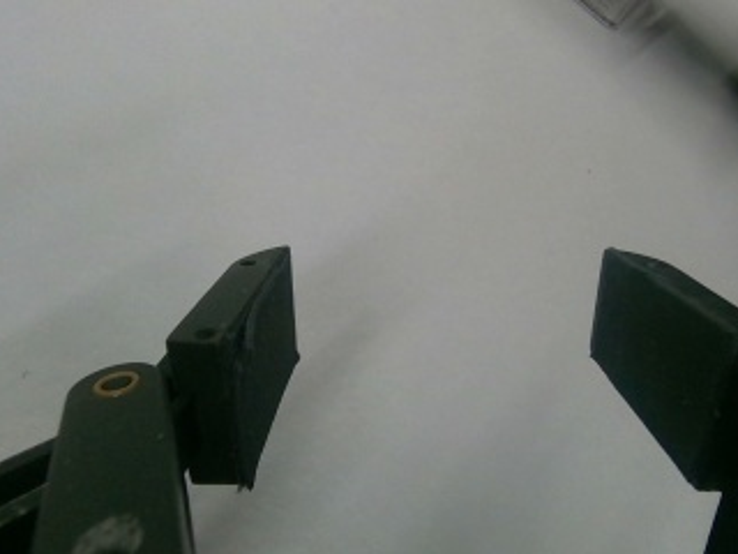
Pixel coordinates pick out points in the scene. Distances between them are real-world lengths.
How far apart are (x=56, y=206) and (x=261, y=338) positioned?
10.2 cm

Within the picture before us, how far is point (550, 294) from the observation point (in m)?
0.194

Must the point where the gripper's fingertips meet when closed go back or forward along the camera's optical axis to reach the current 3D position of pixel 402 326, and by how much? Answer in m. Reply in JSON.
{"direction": "forward", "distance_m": 0.056}

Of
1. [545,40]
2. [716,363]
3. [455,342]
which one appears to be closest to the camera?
[716,363]

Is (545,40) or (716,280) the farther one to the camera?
(545,40)

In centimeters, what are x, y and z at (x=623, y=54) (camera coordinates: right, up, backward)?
(15.5, 13.6, -29.5)

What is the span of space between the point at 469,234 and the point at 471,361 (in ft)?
0.170

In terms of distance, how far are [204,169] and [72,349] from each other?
0.227 ft

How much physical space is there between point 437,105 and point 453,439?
14.3 cm

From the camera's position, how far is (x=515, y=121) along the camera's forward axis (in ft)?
0.769

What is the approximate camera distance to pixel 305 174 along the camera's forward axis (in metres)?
0.182

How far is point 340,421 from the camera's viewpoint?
0.147m

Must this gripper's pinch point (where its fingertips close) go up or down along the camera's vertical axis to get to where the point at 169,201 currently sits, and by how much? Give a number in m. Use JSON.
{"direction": "up", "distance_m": 0.026}

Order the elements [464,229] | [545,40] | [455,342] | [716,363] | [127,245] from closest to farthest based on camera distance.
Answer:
[716,363], [127,245], [455,342], [464,229], [545,40]

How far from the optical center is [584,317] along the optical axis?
0.639 ft

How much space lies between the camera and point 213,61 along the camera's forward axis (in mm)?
191

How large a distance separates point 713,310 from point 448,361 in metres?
0.099

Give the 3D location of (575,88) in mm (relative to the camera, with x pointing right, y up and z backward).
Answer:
(111, 101, -262)

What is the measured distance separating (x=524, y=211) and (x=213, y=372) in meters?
0.170

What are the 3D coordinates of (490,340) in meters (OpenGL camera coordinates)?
(0.043, -0.023, -0.176)

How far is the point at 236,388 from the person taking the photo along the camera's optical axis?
2.84 inches

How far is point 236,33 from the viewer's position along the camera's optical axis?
20.2 cm

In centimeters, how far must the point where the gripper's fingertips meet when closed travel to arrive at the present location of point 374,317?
5.7

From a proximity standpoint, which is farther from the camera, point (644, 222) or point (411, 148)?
point (644, 222)

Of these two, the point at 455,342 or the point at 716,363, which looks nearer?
the point at 716,363

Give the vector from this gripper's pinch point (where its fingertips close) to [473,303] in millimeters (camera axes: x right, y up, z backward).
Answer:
(23, -8, -70)

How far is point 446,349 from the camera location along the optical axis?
0.168 m
